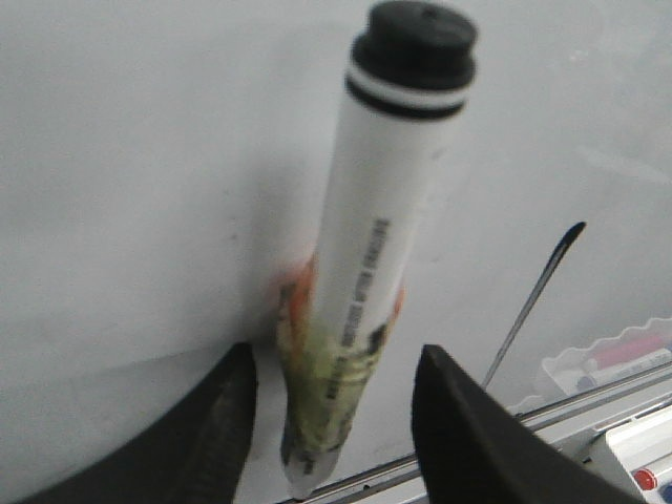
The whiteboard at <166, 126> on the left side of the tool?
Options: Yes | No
Yes
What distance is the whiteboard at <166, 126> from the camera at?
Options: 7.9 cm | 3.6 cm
7.9 cm
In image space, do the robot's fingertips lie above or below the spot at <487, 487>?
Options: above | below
above
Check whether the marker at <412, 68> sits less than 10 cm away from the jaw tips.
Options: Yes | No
Yes
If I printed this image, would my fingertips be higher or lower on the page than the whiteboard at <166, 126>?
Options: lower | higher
lower
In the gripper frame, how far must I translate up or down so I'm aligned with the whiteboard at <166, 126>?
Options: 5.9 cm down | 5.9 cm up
5.9 cm up
